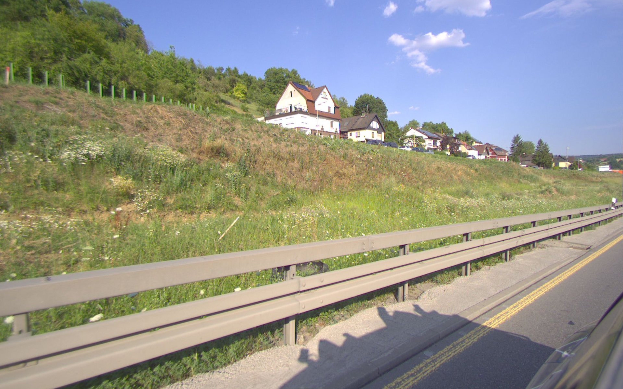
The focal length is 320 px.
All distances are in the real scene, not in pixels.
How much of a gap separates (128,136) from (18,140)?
290cm

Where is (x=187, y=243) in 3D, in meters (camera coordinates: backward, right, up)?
(-6.71, -2.49, -1.06)

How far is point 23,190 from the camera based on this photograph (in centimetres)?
795

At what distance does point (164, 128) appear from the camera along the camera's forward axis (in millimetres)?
15208

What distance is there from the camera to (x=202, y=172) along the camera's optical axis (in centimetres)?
1323

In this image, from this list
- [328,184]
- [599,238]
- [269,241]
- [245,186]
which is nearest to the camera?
[269,241]

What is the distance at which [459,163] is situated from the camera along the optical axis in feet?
175

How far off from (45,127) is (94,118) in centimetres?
310

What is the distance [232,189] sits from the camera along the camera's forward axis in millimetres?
12860

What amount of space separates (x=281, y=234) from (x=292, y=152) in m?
11.5

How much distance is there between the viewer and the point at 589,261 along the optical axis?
22.6ft

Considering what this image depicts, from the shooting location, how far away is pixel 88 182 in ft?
29.8

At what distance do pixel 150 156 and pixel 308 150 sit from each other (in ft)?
38.4

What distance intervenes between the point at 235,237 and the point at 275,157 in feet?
38.1

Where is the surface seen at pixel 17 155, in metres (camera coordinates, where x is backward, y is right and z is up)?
(-8.74, -7.86, 0.93)

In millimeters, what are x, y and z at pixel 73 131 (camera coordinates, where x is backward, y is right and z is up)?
(-11110, -8073, 1957)

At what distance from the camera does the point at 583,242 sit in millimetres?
9500

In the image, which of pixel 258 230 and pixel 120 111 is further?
pixel 120 111

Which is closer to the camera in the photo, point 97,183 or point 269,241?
point 269,241

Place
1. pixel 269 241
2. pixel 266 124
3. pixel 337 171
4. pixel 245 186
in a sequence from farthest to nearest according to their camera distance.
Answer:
pixel 266 124 > pixel 337 171 > pixel 245 186 > pixel 269 241

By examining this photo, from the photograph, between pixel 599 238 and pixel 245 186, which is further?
pixel 245 186

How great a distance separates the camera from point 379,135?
258 ft

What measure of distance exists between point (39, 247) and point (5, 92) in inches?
431
